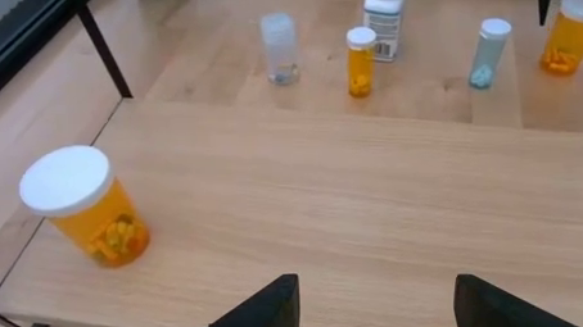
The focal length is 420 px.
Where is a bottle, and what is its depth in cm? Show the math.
Position in the image: (495, 30)
Opposite edges: (476, 87), (499, 18)
Size in the image = √((499 − 476)² + (87 − 18)²) = 73 px
True size ≈ 6.6 cm
Distance from the camera = focal length × true size / size in the image = 420 × 6.6 / 73 = 38.0 cm
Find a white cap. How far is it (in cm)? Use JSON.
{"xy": [67, 180], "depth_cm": 21.5}
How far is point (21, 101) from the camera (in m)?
0.43
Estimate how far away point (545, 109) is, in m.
0.40
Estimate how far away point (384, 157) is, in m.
0.31
